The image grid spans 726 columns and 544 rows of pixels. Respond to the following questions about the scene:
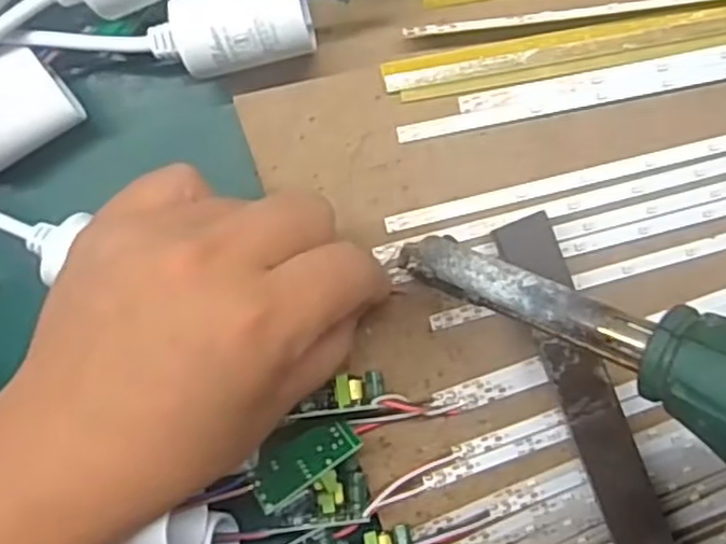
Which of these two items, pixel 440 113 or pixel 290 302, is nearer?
pixel 290 302

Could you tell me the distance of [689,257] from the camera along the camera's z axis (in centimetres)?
26.7

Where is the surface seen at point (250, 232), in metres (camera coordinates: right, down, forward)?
(-0.031, -0.011, 0.217)

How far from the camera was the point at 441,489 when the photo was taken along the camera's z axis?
276mm

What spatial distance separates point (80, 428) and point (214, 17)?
0.435 ft

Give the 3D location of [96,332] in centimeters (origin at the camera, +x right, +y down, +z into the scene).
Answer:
(-7.1, 1.6, 21.0)

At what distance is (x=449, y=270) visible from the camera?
0.757 feet

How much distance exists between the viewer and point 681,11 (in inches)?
10.25

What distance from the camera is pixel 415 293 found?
0.892ft

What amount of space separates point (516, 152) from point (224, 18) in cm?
11.1

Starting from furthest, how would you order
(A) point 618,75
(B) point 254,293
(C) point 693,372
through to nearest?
(A) point 618,75 > (B) point 254,293 > (C) point 693,372

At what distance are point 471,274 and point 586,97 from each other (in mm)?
92

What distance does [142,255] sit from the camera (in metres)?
0.210

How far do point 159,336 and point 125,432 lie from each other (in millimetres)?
27

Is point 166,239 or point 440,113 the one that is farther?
point 440,113

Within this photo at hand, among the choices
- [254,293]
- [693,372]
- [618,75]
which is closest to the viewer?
[693,372]

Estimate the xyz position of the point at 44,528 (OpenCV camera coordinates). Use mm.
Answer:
(-81, 67, 203)

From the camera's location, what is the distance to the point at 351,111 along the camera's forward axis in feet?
0.892

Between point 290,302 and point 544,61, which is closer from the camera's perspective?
point 290,302

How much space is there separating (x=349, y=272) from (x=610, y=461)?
0.119 m

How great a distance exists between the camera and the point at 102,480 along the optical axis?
20.5cm

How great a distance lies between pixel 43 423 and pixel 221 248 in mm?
66

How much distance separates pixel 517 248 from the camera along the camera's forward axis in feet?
0.839
